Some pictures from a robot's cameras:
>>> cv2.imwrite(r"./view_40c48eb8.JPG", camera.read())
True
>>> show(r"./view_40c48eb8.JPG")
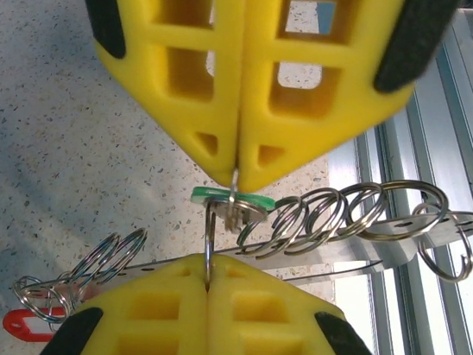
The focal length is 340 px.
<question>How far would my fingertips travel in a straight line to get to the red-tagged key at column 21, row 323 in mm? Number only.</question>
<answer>127</answer>
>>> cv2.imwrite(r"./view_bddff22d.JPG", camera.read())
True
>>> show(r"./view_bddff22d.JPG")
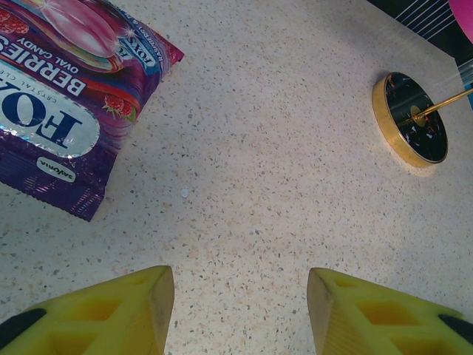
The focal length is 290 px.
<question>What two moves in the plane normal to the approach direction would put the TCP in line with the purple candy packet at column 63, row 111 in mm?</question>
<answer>left by 111; up by 29</answer>
